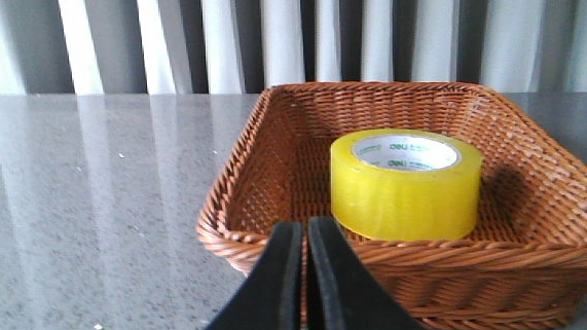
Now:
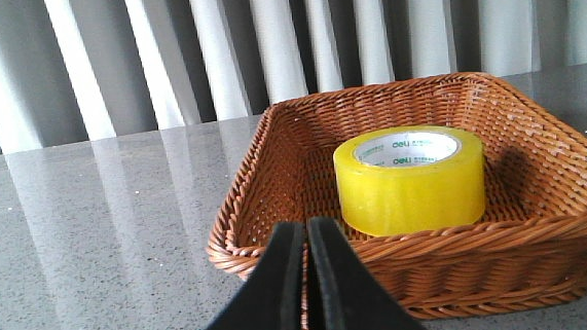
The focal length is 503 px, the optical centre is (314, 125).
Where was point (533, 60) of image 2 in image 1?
[532, 79]
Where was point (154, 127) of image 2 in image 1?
[144, 91]
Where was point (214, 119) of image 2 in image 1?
[206, 92]
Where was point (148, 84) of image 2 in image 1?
[143, 46]
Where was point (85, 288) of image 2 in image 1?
[61, 248]
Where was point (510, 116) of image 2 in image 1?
[509, 134]
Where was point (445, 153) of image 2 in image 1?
[444, 163]
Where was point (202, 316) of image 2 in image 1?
[180, 294]
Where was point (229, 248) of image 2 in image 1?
[221, 230]
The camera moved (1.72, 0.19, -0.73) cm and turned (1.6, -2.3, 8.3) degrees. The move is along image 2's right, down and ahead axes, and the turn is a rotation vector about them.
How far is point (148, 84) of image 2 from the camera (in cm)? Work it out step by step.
Same point in image 1: (143, 46)
Lens distortion: small
Corrected for the turn = (143, 46) rotated by (-1.6, 2.3, -8.3) degrees = (157, 85)
Disparity in x = 157 - 148 = 9 px, too small to triangulate
Depth ~ 77.3 cm
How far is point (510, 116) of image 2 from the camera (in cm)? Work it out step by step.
Same point in image 1: (509, 134)
Lens distortion: small
Corrected for the turn = (509, 134) rotated by (-1.6, 2.3, -8.3) degrees = (533, 118)
Disparity in x = 533 - 510 = 23 px
Pixels from centre = 533 - 314 = 219 px
Depth = (focal length * move right - pixels from centre * move ahead) / disparity = (503 * 1.72 - 219 * (-0.73)) / 23 = (865.16 - (-159.87)) / 23 = 1025.03 / 23 = 44.6 cm
